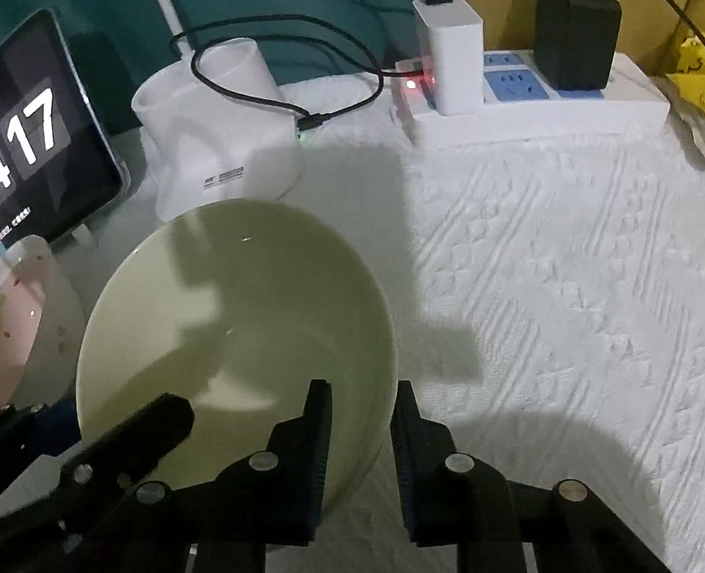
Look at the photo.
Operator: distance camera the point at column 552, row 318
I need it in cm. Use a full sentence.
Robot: The z-distance from the camera to the point at column 552, row 318 is 15.1 centimetres.
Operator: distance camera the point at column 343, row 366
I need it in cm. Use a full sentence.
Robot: The z-distance from the camera to the point at column 343, row 366 is 14.6 centimetres.
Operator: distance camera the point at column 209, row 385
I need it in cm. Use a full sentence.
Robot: The z-distance from the camera to the point at column 209, row 385 is 16.1 centimetres.
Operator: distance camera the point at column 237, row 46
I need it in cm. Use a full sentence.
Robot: The z-distance from the camera to the point at column 237, row 46 is 18.7 centimetres.
